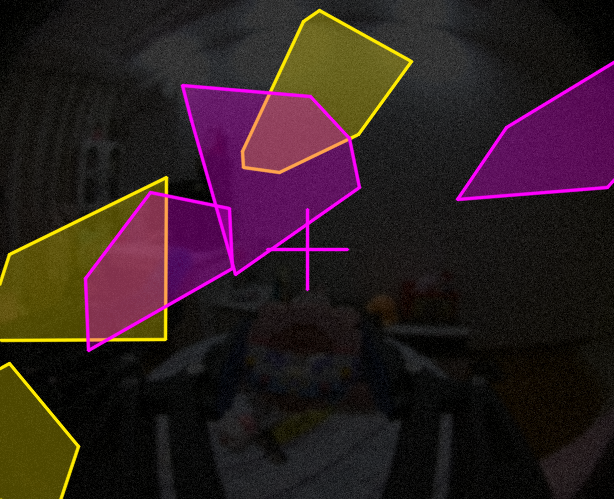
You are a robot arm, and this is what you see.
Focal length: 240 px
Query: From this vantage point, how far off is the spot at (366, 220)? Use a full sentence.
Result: Seen from the camera, the spot at (366, 220) lies at a depth of 1.38 m.
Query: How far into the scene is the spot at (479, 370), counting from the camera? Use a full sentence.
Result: The estimated depth of the spot at (479, 370) from the camera is 1.16 m.
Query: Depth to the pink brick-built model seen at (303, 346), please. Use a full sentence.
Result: From where the picture was taken, the pink brick-built model seen at (303, 346) is about 0.11 m away.
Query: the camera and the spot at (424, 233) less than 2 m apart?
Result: Yes
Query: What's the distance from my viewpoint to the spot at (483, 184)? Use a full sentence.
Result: In this image, the depth of the spot at (483, 184) is roughly 1.13 m.
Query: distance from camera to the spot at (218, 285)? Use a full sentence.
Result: Relative to the camera, the spot at (218, 285) sits at a depth of 1.35 m.
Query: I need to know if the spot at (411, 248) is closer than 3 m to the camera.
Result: Yes
